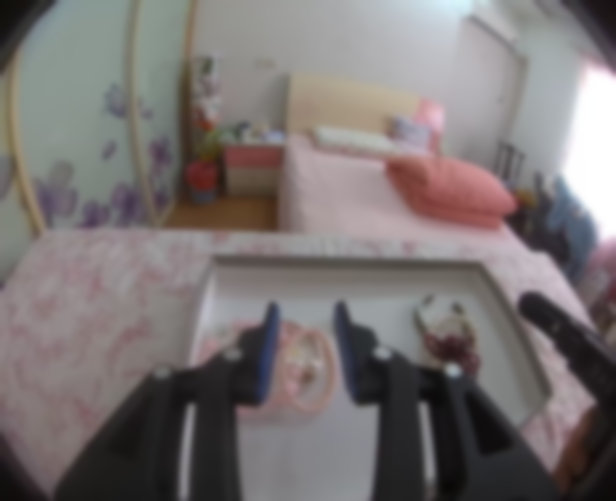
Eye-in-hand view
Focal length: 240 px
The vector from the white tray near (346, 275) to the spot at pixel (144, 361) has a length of 21 cm.
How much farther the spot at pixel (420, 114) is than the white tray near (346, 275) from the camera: 151 cm.
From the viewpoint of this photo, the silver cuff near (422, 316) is 22 cm away.
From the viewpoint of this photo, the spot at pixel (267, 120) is 176 cm away.
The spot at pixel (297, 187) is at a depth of 112 cm.
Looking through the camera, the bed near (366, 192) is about 115 cm away.
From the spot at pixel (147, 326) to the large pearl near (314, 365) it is 15 cm.
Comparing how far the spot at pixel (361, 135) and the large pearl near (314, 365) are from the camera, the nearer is the large pearl near (314, 365).
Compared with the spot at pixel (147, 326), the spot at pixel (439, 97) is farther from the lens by 151 cm.
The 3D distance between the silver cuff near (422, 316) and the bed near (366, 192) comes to 102 cm.
